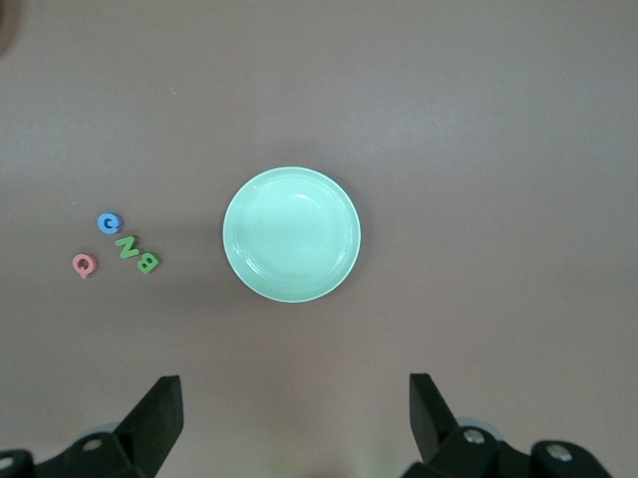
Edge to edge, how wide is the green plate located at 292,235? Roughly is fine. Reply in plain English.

Edge to edge, the green plate located at 292,235 spans 20 centimeters.

